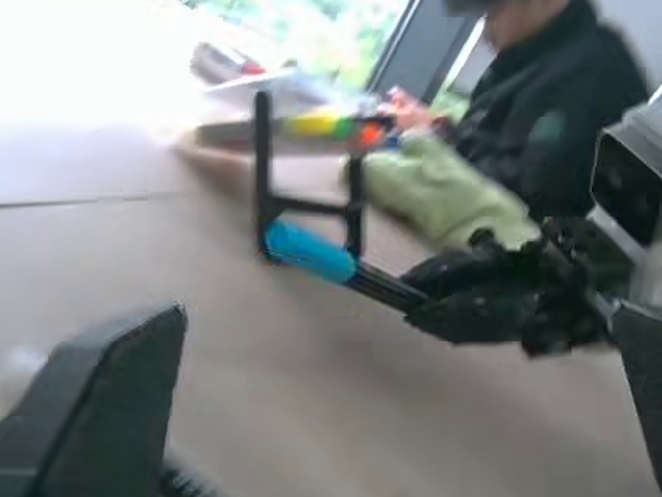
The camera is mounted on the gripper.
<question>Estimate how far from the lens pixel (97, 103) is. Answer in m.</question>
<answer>0.455 m</answer>
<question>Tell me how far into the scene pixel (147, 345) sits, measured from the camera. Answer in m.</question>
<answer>0.084 m</answer>
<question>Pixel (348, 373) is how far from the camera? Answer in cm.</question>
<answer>29.0 cm</answer>
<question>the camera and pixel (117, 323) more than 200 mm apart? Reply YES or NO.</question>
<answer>NO</answer>
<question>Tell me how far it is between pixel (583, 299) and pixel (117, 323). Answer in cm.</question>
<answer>24.4 cm</answer>
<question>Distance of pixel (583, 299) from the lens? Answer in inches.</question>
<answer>11.0 in</answer>
